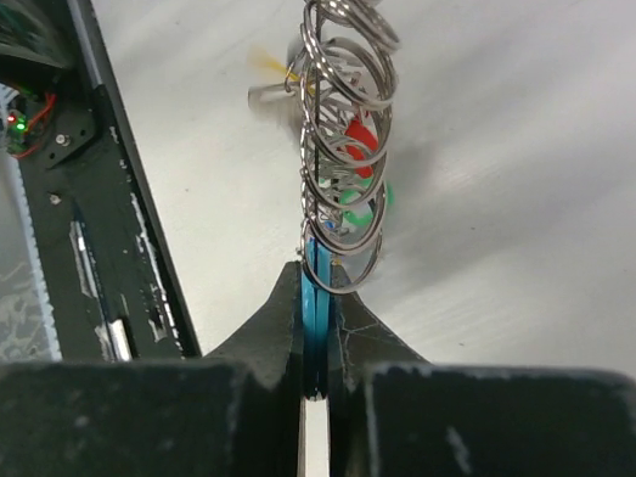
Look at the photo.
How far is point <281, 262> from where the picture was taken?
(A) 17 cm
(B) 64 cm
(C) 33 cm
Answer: C
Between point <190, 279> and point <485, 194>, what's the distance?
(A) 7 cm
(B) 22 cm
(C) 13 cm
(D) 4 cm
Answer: B
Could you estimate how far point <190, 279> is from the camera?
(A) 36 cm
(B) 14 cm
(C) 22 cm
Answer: A
